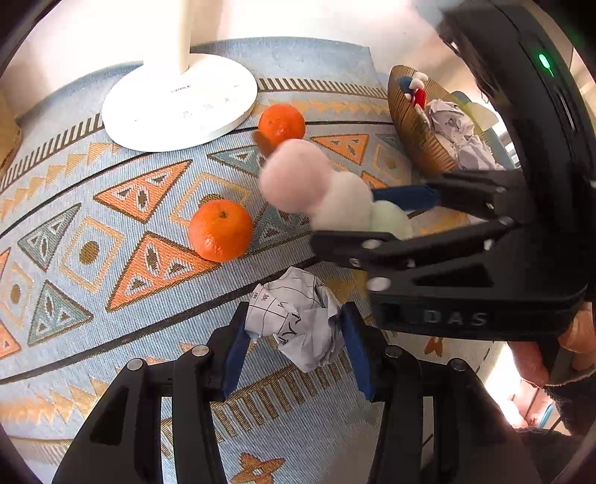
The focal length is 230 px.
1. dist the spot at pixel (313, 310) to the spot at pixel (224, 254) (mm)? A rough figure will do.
59 millimetres.
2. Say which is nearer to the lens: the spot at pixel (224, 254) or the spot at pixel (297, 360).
The spot at pixel (297, 360).
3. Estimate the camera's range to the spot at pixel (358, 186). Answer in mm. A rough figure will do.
146 millimetres.
